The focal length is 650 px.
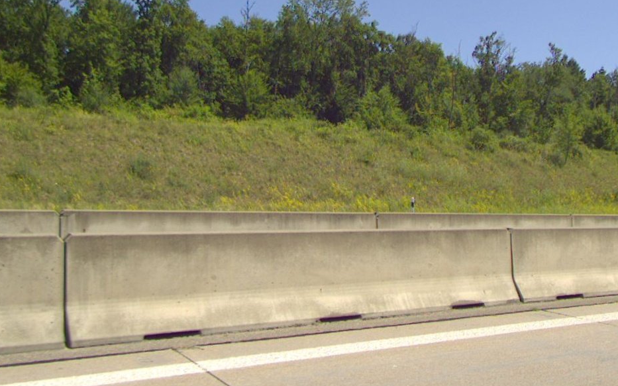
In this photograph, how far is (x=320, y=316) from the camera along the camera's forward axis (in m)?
7.33

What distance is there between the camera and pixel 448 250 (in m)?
8.63

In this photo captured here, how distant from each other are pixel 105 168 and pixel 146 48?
34803 mm

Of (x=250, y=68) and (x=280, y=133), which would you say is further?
(x=250, y=68)

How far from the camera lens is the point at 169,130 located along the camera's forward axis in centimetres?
3727

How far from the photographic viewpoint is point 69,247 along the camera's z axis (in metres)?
6.10

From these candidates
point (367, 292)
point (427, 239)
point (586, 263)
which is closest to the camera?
point (367, 292)

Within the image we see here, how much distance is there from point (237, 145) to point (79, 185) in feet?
34.8

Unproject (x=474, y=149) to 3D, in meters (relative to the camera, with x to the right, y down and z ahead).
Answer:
(12.54, -3.13, 49.47)

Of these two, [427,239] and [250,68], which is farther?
[250,68]

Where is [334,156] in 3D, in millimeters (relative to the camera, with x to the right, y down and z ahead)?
(1607, -2234, 41308)

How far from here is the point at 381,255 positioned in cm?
802

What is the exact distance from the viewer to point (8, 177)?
28.8 metres

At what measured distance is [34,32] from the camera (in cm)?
6428

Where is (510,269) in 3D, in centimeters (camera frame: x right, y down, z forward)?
(283, 104, 922)

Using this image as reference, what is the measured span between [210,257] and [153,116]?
32.3 meters

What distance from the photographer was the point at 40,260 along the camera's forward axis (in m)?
6.01

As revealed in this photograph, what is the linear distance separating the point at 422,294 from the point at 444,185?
116 feet

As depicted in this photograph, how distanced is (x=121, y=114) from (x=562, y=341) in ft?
109

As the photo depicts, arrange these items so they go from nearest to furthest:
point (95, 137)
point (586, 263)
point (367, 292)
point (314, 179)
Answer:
point (367, 292) < point (586, 263) < point (95, 137) < point (314, 179)

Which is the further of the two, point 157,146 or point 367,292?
point 157,146

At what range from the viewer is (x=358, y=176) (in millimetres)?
39681

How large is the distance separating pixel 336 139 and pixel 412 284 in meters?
35.0
